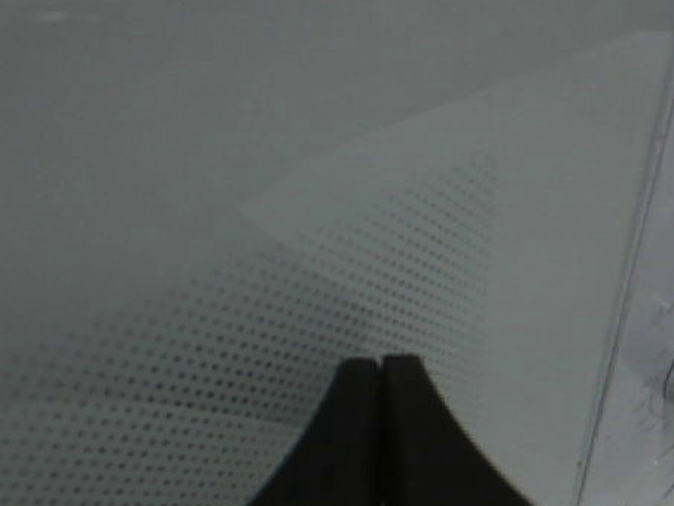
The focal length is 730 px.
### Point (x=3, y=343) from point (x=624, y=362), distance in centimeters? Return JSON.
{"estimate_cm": 15.0}

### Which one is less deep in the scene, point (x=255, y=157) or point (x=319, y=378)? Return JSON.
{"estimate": "point (x=255, y=157)"}

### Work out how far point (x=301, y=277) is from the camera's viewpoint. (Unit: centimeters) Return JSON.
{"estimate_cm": 10.8}

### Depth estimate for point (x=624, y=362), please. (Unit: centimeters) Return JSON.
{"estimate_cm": 18.6}

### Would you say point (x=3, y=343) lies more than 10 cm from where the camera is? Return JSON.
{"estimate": false}

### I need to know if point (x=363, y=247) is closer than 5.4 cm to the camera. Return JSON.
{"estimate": false}

